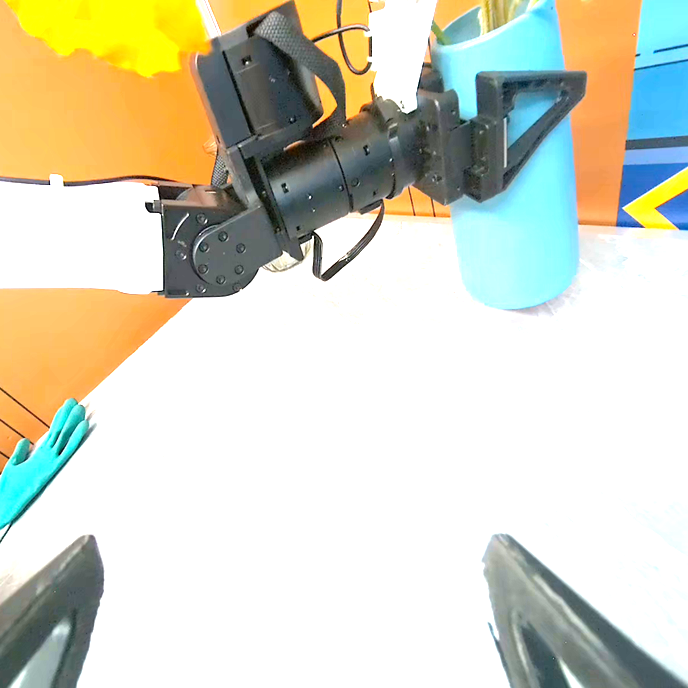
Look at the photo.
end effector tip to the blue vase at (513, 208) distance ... 297 mm
